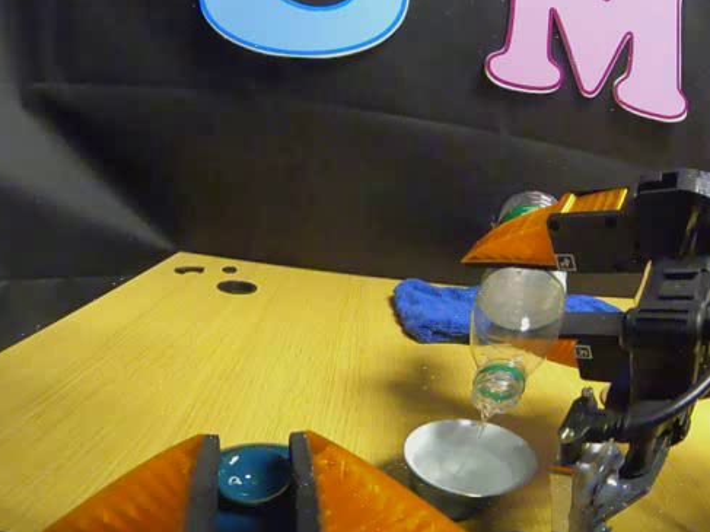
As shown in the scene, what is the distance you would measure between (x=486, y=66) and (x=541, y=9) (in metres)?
0.131

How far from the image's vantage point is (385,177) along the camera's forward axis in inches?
25.29

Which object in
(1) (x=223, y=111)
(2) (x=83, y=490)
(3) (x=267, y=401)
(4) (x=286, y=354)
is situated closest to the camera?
(2) (x=83, y=490)

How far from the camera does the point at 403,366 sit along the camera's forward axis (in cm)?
44.8

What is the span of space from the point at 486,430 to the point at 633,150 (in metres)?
0.569

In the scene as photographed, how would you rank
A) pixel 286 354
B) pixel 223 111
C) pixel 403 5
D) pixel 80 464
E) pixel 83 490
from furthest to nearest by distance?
pixel 223 111
pixel 403 5
pixel 286 354
pixel 80 464
pixel 83 490

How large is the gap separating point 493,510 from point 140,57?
2.318 feet

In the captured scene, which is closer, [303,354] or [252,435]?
[252,435]

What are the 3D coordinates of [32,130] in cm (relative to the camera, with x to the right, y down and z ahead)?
(-49.1, -24.0, 56.9)

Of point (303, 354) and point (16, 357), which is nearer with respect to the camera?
point (16, 357)

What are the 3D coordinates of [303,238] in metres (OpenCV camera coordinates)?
(-0.076, -0.047, 0.699)

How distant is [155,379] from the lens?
34.8 centimetres

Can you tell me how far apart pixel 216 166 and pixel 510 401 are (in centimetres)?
55.3

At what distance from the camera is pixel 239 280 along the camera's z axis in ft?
2.110

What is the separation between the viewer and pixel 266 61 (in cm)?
55.9

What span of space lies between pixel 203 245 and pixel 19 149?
0.350 metres

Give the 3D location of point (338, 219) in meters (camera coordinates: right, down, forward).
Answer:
(-0.022, -0.077, 0.680)

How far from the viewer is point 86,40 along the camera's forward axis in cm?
52.9

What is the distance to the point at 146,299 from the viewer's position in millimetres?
529

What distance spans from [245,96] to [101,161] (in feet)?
0.858

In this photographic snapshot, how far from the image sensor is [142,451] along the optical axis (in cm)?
25.4

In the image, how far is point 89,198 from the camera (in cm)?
63.8
